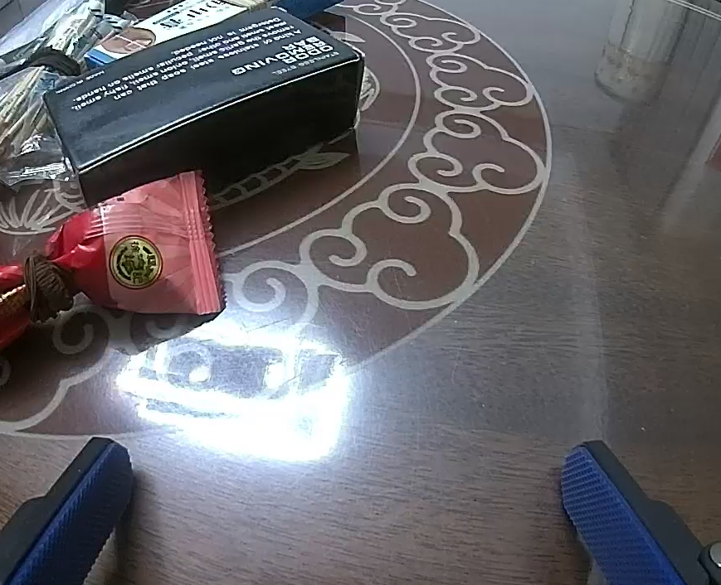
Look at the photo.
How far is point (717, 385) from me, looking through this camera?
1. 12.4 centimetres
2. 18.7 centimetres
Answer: 1
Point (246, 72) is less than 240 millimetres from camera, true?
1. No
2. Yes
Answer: 2
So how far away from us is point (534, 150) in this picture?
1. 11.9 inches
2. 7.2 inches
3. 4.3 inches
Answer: 2
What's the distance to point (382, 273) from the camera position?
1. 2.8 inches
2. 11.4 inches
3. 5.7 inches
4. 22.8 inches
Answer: 3
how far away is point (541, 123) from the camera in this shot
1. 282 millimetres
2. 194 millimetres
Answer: 2
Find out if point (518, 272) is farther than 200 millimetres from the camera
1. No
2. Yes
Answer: 1
